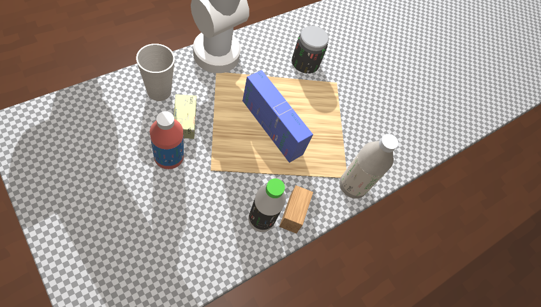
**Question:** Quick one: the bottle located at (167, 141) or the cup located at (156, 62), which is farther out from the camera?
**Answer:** The cup is the farther one.

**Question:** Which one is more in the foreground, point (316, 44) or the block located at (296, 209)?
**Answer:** It looks like the block located at (296, 209) is nearer.

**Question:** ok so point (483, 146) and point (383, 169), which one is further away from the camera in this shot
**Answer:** Point (483, 146) is more distant.

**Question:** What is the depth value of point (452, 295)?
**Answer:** Around 1775 mm.

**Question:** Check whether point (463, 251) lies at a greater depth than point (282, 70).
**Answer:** yep

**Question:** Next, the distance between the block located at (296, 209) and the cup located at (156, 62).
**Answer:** It's about 421 mm.

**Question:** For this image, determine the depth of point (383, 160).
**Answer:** Roughly 753 mm.

